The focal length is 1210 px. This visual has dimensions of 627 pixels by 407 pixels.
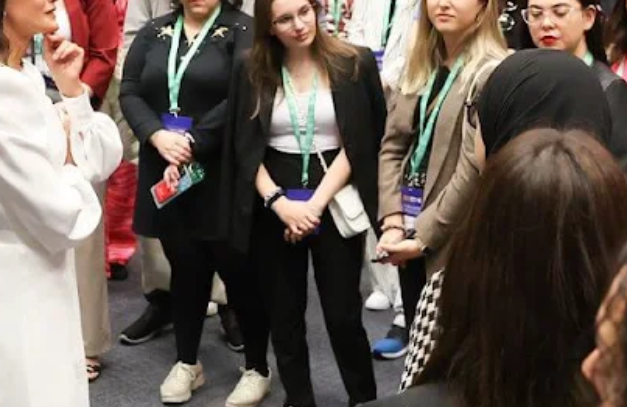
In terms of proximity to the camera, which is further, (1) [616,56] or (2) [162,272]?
(2) [162,272]

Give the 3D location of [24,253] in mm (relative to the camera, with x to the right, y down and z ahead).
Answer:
(-696, 122, 2923)

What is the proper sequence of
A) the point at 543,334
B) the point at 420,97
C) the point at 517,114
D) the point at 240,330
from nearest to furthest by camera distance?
the point at 543,334 → the point at 517,114 → the point at 420,97 → the point at 240,330

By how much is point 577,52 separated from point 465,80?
44 centimetres

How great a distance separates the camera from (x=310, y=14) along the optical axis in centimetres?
380

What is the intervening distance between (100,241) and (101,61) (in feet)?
2.29

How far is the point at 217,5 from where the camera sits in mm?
4207

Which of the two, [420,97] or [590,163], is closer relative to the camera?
[590,163]

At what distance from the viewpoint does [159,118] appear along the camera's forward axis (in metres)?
4.23

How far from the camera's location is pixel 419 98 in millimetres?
3594

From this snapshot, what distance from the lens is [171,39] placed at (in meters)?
4.20

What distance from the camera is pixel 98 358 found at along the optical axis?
4.62 metres

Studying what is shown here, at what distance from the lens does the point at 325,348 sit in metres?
4.86

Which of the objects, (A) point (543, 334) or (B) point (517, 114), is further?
(B) point (517, 114)

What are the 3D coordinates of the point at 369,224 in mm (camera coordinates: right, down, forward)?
(177, 66, 3828)

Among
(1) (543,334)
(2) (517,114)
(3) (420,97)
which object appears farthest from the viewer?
(3) (420,97)

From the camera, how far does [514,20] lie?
4237 mm

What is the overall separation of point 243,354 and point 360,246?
109 centimetres

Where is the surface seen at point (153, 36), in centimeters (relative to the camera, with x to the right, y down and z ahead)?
(-56, -58, 425)

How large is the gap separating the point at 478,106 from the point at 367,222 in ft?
3.13

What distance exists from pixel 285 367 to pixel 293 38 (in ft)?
3.57

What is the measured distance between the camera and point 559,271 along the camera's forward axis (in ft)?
4.69

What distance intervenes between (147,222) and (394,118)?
1.12 m
